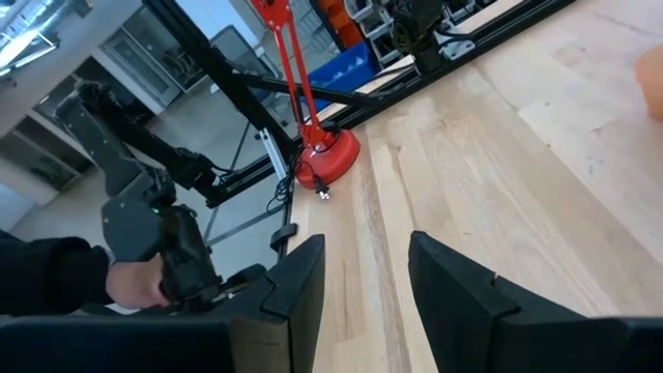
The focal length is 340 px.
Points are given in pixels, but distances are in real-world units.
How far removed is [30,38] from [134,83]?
124.8cm

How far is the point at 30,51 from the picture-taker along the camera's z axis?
4492 mm

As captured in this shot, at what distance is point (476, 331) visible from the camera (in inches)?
2.55

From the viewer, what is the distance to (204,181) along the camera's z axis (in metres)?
0.849

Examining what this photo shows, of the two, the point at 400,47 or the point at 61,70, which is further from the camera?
the point at 61,70

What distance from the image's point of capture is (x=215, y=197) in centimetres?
87.4

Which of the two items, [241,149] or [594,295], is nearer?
[594,295]

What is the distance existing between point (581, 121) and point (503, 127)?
0.307 feet

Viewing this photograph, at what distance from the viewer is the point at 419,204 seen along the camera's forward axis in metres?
0.483

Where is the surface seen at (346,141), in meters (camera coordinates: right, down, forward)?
(0.028, -0.096, 0.667)

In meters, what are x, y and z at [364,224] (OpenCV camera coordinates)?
(0.049, 0.054, 0.520)

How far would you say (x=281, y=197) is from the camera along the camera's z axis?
713 millimetres

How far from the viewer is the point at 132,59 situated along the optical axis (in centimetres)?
505.7

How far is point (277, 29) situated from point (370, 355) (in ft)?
1.700

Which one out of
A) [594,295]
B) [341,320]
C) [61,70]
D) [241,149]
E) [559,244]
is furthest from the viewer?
[61,70]

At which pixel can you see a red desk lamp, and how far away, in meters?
[326, 155], 0.667 meters

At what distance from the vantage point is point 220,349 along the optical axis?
35mm

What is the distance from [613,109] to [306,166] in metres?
0.487
